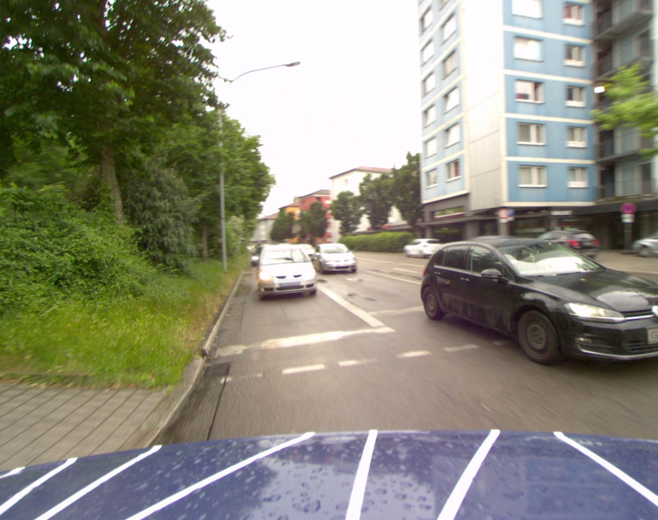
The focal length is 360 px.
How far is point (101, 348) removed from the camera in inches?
188

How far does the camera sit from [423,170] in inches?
1264

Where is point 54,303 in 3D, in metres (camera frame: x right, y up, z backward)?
(-3.81, -0.61, -5.68)

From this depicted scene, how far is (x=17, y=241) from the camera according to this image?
5856mm

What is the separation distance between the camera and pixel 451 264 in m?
5.87

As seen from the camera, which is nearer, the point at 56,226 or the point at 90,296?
the point at 90,296

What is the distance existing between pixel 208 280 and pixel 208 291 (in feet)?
4.31

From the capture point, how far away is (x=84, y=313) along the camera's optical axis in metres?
6.01

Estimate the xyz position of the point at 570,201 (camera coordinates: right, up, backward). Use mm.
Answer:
(16347, 3918, -22231)

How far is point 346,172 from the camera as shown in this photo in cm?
7223

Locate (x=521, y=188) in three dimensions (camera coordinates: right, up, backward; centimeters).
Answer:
(1249, 461, -2157)

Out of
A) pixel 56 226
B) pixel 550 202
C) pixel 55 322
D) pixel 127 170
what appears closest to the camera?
pixel 55 322

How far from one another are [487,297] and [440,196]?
85.9 ft

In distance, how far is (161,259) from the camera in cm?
1017

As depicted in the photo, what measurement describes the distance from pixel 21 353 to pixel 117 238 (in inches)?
138

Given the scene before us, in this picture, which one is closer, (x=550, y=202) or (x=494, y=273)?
(x=494, y=273)

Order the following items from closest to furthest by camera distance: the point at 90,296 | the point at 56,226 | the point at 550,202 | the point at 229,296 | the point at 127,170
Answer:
the point at 90,296, the point at 56,226, the point at 127,170, the point at 229,296, the point at 550,202

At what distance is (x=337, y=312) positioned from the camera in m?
8.50

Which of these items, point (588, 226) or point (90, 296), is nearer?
point (90, 296)

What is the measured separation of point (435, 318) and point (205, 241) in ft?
49.8

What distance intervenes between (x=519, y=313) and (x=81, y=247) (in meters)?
6.54

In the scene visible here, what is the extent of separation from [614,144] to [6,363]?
103 feet

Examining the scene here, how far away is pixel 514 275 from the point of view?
5.84 m
